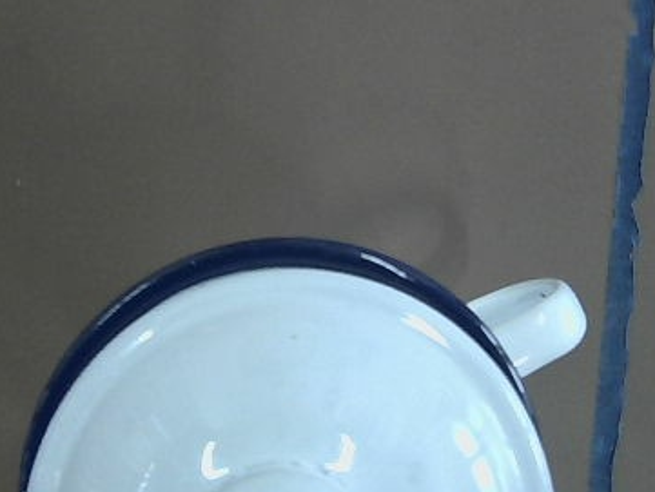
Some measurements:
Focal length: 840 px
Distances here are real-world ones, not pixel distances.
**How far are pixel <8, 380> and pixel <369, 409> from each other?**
163mm.

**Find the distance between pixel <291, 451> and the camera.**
151mm.

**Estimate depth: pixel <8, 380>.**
272mm.

